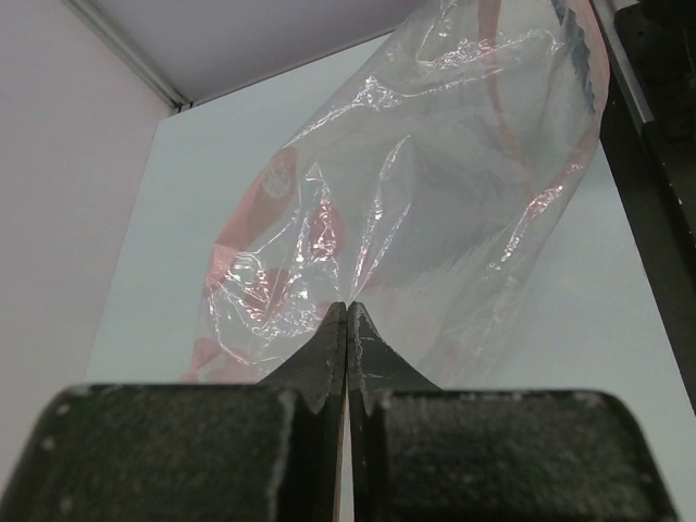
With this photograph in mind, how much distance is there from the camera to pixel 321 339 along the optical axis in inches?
4.25

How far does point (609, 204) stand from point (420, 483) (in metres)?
0.461

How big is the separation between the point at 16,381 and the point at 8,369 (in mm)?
19

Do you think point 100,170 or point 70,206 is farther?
point 100,170

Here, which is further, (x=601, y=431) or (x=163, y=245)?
(x=163, y=245)

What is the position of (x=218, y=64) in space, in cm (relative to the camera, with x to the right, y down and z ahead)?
(-25.4, -36.6, 80.5)

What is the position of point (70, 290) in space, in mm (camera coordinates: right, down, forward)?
(-408, 49, 609)

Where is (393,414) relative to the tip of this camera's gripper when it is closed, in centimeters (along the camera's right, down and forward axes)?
(0.5, -0.5, -11.4)

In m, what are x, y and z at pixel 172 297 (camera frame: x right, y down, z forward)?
(-0.254, 0.057, 0.598)

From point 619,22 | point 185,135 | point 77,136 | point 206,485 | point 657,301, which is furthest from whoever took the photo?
point 185,135

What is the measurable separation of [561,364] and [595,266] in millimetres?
99

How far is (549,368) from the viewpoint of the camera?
368 millimetres

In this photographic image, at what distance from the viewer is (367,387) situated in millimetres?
78

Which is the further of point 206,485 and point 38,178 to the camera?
point 38,178

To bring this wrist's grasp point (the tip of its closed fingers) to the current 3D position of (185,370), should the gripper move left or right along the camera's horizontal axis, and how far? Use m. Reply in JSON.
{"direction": "left", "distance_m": 0.207}

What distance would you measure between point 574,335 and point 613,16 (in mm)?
403

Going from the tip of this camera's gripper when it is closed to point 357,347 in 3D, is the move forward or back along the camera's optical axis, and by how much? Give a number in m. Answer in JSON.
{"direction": "back", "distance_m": 0.048}

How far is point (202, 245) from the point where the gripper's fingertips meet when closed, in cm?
51.9

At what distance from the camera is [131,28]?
74.3cm

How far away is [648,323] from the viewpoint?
35.5 cm

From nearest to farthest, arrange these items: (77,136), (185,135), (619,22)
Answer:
(619,22)
(77,136)
(185,135)

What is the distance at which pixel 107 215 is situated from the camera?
0.690 meters

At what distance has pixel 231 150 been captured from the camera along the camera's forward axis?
0.695 m

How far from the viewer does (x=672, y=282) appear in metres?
0.362

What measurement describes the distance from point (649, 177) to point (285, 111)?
1.665 feet

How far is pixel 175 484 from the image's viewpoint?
0.030 m
